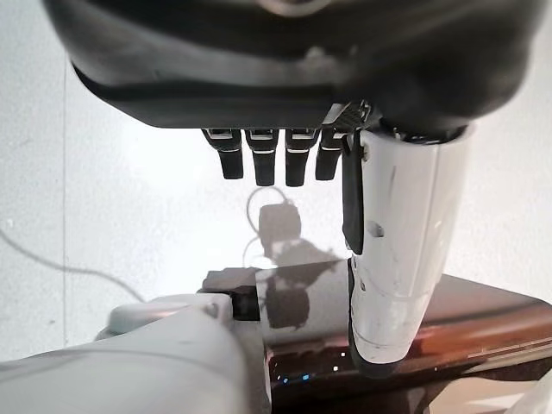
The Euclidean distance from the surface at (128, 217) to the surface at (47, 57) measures 421 mm.
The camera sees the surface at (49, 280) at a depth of 531 mm.
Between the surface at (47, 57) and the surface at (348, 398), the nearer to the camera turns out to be the surface at (348, 398).
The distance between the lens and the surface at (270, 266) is 555 mm.
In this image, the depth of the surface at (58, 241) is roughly 546 mm.
